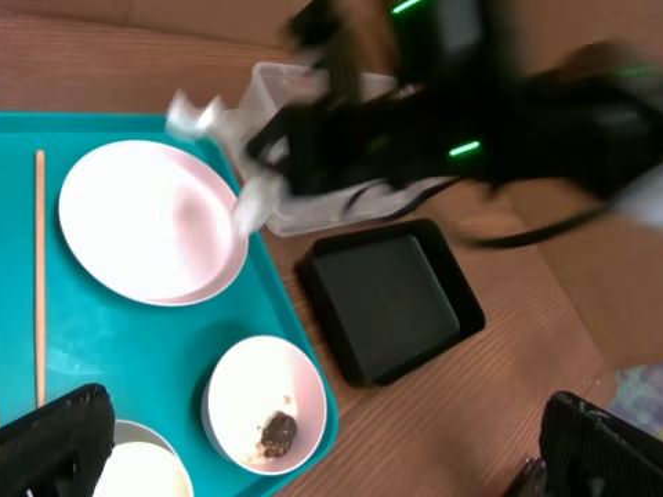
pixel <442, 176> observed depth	284 mm
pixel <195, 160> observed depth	503 mm
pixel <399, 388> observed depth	564 mm
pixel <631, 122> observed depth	210 mm
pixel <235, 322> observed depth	467 mm
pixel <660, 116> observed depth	208 mm
